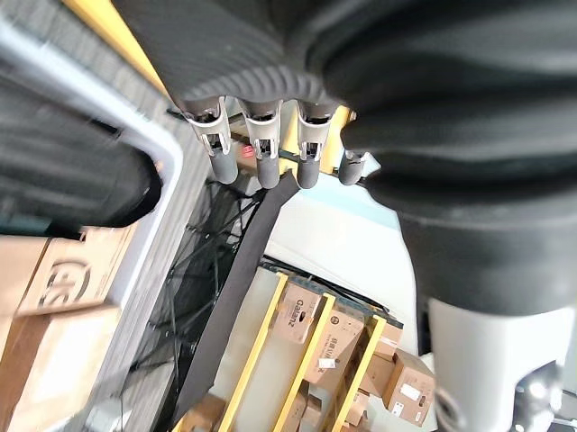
[request] Check: point [470, 205] nearer than 0.88 inches to camera? Format: JSON
[reply] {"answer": false}
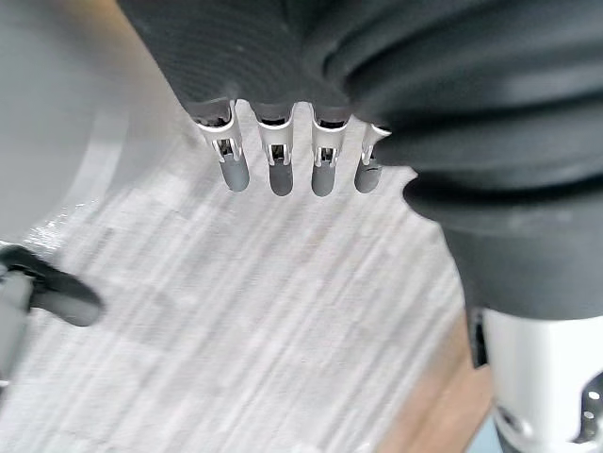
[request] Check: point [369, 173] nearer than 10 inches to camera? Format: JSON
[reply] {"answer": true}
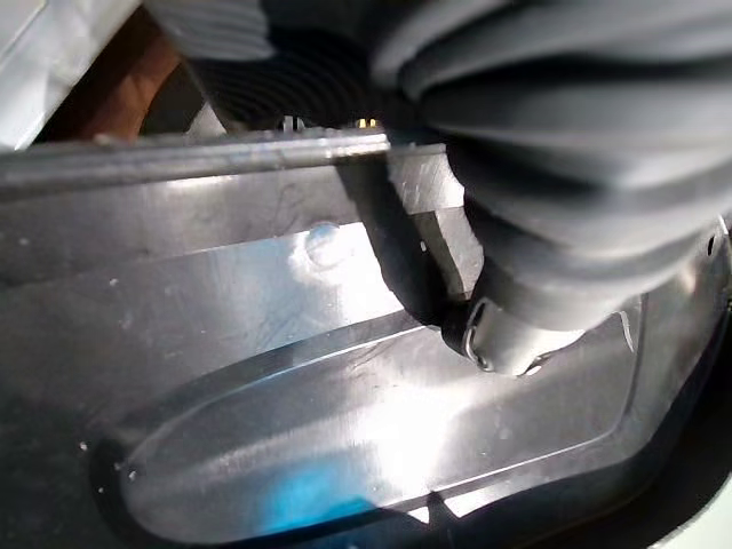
[request] Check: point [148, 426] nearer than 6 inches to camera? Format: JSON
[reply] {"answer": true}
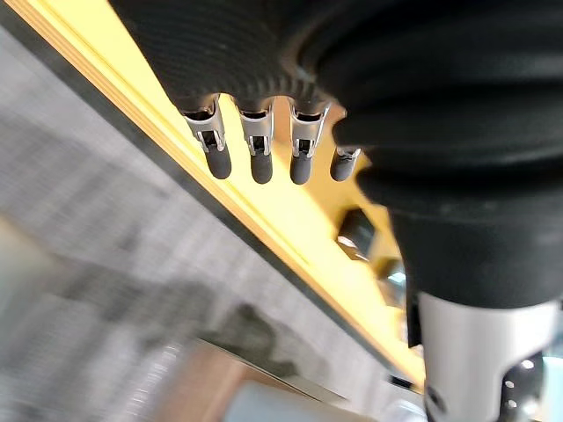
[request] Check: point [221, 392] nearer than 9 inches to camera? Format: JSON
[reply] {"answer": false}
